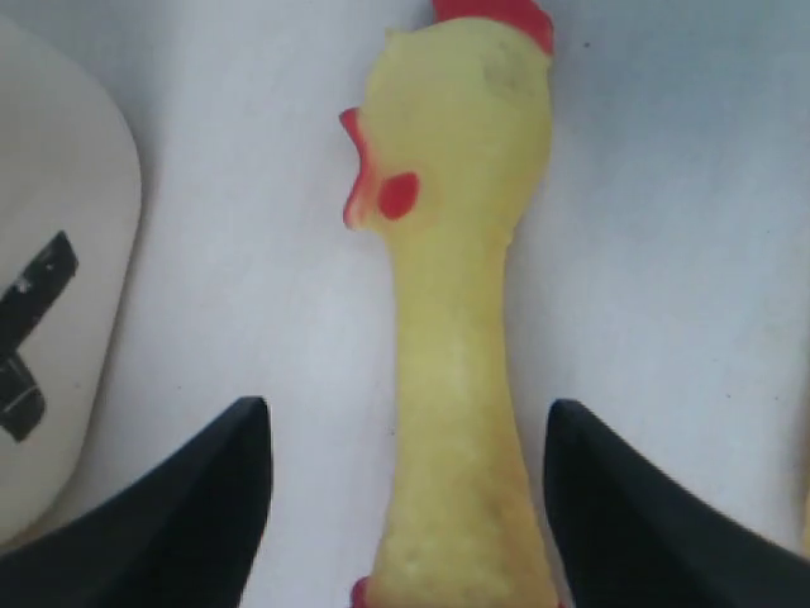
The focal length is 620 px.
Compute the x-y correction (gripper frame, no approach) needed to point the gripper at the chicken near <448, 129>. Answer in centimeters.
Right by 0.9 cm, up by 5.3 cm
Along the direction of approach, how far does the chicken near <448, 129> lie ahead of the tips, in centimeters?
Roughly 4.5 cm
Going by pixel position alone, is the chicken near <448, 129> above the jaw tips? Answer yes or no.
Yes
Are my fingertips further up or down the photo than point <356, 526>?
Up
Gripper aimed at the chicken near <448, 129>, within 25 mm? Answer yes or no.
No
